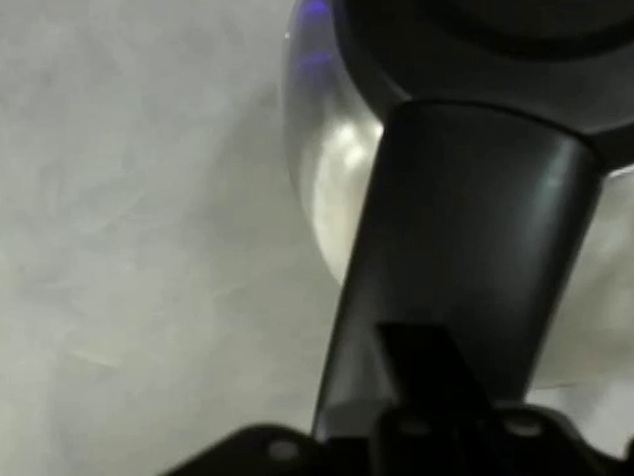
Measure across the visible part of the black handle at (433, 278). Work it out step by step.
Physical span ≈ 4.0 cm
Opposite edges: (351, 257), (554, 310)
Apparent span = √((554 - 351)² + (310 - 257)²) = 210 px
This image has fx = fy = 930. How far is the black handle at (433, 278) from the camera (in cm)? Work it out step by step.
Depth = focal length × physical span / apparent span = 930 × 4.0 / 210 = 17.7 cm
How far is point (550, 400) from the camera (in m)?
0.39
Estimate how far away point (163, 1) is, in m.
0.45
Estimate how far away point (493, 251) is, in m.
0.17
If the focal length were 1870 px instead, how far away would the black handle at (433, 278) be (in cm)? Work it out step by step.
Depth = focal length × physical span / apparent span = 1870 × 4.0 / 210 = 35.6 cm
